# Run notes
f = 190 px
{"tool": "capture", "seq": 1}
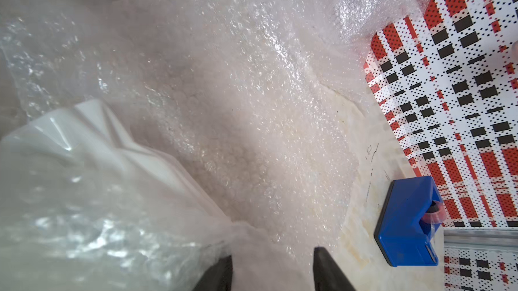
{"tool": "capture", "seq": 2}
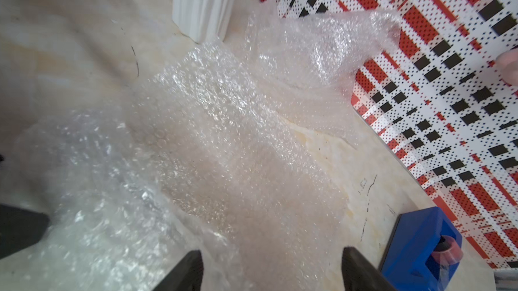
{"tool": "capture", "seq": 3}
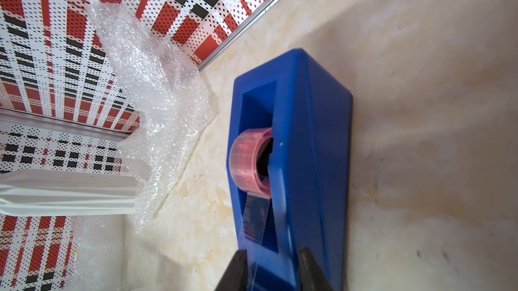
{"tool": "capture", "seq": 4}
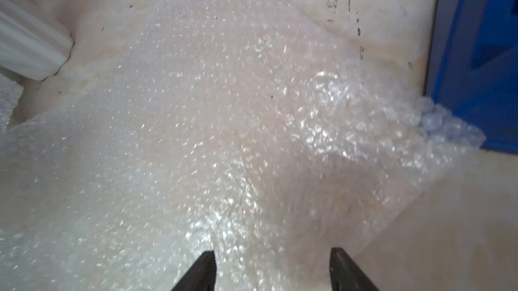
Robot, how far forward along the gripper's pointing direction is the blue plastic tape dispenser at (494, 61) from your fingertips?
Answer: Roughly 43 mm ahead of the tips.
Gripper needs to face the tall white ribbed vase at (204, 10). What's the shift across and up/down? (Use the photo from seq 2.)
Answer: Move the gripper 94 mm left and 137 mm up.
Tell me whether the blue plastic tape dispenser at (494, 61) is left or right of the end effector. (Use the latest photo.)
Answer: Right, I think.
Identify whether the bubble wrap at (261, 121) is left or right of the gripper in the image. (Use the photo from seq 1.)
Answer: From what I can see, left.
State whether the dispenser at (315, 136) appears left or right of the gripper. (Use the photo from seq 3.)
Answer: It's right for the dispenser at (315, 136).
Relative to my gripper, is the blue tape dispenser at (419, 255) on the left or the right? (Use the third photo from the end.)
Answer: Right, as far as I can tell.
